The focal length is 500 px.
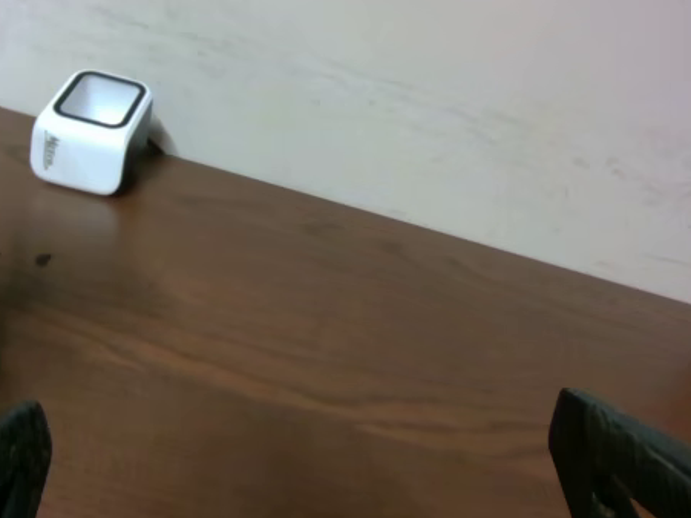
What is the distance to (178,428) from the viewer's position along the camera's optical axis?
27.6 centimetres

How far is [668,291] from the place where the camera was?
0.694m

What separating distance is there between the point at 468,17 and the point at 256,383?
436mm

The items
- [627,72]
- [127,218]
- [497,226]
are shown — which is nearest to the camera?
[127,218]

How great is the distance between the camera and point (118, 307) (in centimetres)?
34.2

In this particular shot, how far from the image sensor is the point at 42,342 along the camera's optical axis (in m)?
0.293

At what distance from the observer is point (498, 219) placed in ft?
2.110

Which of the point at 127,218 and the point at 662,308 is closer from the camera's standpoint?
the point at 127,218

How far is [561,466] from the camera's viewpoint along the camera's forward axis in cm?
9.8

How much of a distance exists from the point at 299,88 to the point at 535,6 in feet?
0.844

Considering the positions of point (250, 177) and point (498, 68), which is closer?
point (498, 68)

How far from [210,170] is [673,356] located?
0.545 m

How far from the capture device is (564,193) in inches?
24.72

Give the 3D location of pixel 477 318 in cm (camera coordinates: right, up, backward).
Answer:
(12.4, -5.6, -49.0)

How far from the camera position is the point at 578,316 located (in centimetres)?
56.3

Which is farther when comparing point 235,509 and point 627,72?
point 627,72

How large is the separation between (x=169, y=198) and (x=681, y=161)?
579mm

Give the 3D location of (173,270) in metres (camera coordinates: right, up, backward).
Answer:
(-0.143, -0.010, -0.401)

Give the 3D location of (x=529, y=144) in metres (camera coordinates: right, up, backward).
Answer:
(0.210, 0.132, -0.598)

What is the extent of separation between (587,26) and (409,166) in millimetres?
227

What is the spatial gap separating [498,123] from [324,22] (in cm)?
22.7

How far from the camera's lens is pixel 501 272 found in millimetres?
598

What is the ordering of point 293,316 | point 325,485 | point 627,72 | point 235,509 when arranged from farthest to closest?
point 627,72 > point 293,316 > point 325,485 > point 235,509
